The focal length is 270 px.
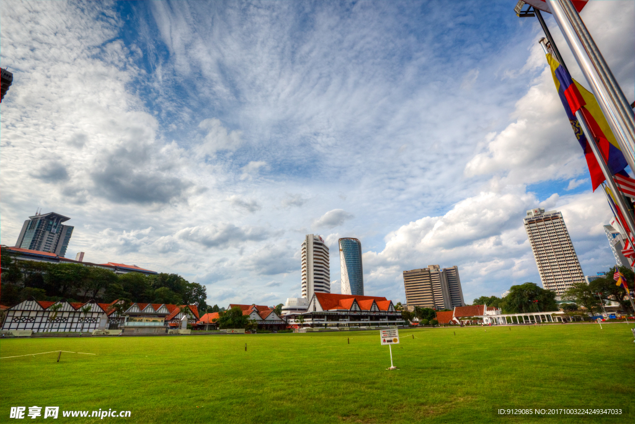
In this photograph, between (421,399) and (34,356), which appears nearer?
(421,399)

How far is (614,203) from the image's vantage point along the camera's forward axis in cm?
671

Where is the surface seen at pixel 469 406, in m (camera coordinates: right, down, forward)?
(3.65, 4.69, 6.52)

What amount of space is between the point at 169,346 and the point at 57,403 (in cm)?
1975

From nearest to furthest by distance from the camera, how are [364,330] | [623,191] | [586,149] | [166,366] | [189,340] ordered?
[623,191] → [586,149] → [166,366] → [189,340] → [364,330]

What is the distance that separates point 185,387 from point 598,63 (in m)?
12.3

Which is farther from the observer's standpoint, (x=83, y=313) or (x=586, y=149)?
(x=83, y=313)

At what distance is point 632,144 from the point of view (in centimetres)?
310

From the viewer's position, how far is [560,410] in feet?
20.3

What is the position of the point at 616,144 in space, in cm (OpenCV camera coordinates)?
(627, -143, 569)

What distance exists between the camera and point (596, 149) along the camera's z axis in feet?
19.0

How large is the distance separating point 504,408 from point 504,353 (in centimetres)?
1109

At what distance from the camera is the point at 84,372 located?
11.1 m

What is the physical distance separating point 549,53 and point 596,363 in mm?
12164

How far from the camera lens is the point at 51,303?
5666 centimetres

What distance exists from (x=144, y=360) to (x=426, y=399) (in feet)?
48.8

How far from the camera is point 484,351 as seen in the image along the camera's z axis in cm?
1652

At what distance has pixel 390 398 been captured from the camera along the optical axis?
732cm

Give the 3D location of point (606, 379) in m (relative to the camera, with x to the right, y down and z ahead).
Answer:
(9.00, 5.20, 8.43)

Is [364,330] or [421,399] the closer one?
[421,399]

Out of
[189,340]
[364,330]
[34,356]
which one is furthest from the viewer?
[364,330]

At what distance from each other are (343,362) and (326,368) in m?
2.08

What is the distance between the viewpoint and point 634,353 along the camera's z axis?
43.4 feet
